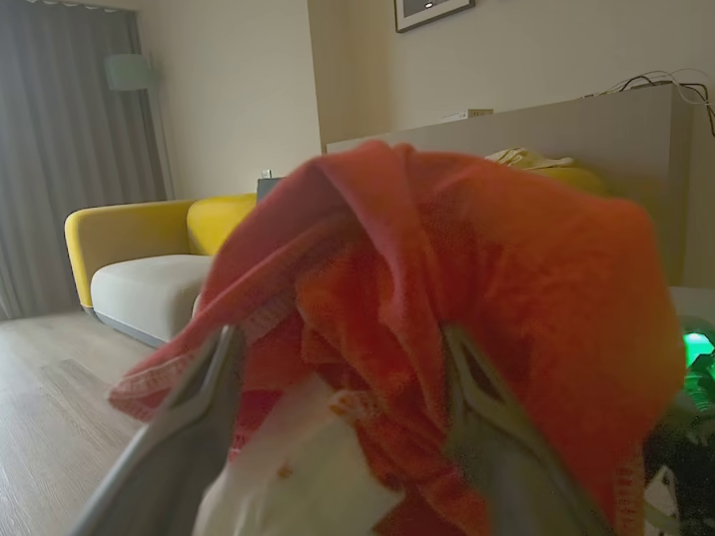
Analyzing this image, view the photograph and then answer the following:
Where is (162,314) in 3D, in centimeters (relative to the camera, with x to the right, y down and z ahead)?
(-74.3, 17.8, 185.0)

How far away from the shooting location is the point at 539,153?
60.43 inches

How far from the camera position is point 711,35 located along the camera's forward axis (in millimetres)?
1447

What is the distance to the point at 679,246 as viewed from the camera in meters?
1.451

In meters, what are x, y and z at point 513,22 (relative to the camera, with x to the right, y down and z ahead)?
(0.595, -0.941, 1.883)

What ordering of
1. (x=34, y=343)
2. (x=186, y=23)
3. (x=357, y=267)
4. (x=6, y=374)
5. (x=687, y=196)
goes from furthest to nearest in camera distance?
(x=186, y=23)
(x=34, y=343)
(x=6, y=374)
(x=687, y=196)
(x=357, y=267)

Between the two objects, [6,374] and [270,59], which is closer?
[6,374]

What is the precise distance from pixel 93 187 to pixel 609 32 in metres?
3.078

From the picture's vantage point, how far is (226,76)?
281.5 cm

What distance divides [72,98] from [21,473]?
2.691 metres

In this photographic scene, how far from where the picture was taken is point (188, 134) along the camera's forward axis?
10.599 ft

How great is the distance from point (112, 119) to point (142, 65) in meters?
0.415

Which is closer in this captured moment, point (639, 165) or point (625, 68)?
point (639, 165)

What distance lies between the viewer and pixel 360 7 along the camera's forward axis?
2385 millimetres

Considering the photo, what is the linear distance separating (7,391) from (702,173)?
2468 mm

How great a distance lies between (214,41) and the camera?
2833mm

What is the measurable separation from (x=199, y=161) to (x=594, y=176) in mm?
2499

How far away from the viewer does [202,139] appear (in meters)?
3.115

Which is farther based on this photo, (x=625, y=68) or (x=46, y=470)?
(x=625, y=68)

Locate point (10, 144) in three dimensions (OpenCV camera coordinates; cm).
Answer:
(-210.2, -75.2, 291.6)

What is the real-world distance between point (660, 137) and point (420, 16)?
4.094 feet

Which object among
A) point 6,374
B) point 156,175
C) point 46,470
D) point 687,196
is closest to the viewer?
point 46,470

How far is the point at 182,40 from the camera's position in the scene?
10.026 ft
